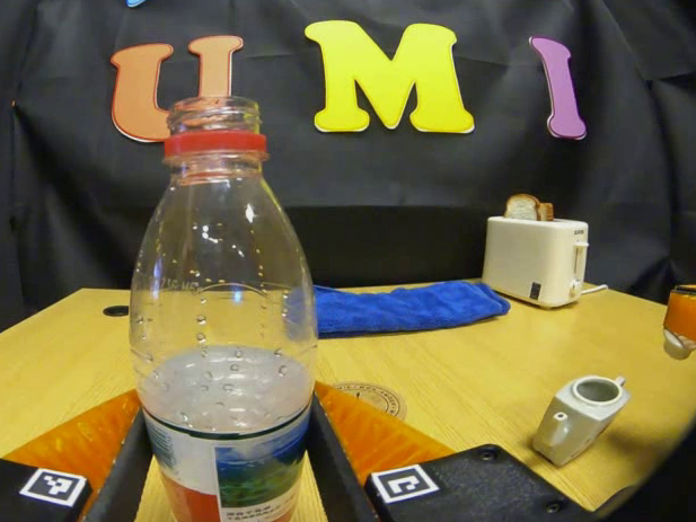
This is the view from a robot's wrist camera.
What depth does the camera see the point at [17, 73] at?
427mm
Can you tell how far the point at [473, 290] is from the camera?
567mm
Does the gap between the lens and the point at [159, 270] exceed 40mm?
Yes
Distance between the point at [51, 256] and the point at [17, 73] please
509mm
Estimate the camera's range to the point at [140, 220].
593mm
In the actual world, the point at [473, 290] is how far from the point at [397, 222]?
210mm
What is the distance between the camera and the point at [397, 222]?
681mm
